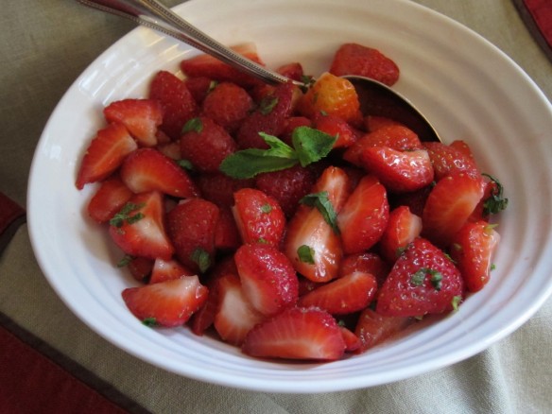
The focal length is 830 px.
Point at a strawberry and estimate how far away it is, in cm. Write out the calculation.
Pixel: (317, 231)
Edges: (307, 278), (333, 166)
Size in pixels = √((333 − 307)² + (278 − 166)²) = 115 px
True size ≈ 4.3 cm
Depth = focal length × true size ÷ size in pixels = 830 × 4.3 ÷ 115 = 31.0 cm
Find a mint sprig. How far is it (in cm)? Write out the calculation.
Pixel: (279, 153)
Edges: (220, 169), (336, 138)
Size in pixels = √((336 − 220)² + (169 − 138)²) = 120 px
True size ≈ 4.6 cm
Depth = focal length × true size ÷ size in pixels = 830 × 4.6 ÷ 120 = 31.8 cm
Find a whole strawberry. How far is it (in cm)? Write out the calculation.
Pixel: (421, 283)
Edges: (376, 309), (454, 264)
Size in pixels = √((454 − 376)² + (309 − 264)²) = 90 px
True size ≈ 3.2 cm
Depth = focal length × true size ÷ size in pixels = 830 × 3.2 ÷ 90 = 29.5 cm
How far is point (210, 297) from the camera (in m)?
0.305
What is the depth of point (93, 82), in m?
0.338
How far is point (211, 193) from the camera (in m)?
0.334
